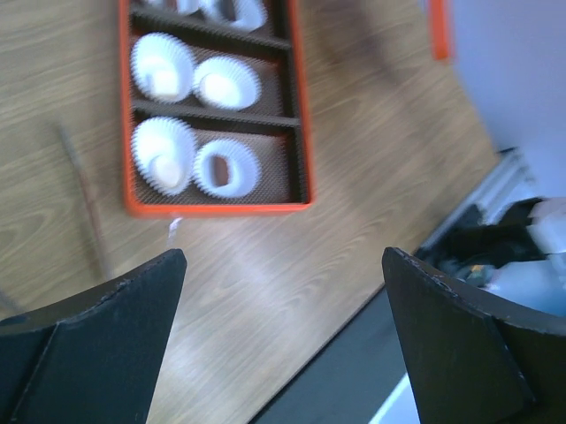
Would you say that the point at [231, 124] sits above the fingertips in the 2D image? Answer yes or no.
Yes

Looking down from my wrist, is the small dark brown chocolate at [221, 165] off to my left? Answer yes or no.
Yes

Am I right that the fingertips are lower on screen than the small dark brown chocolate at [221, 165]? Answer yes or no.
Yes

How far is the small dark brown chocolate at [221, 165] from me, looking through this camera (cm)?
About 39.1 centimeters

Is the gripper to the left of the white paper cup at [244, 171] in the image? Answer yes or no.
No

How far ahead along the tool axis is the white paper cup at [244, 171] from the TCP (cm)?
About 21.2 centimeters

